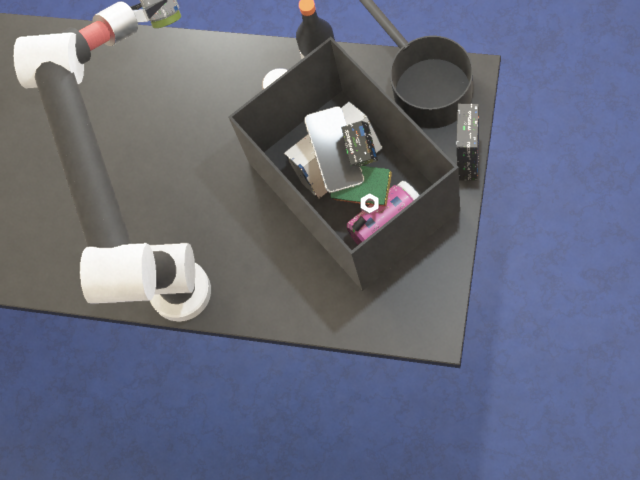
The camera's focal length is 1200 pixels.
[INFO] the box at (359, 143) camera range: 2.28 m
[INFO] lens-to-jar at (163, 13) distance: 2.38 m
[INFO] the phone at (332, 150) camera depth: 2.34 m
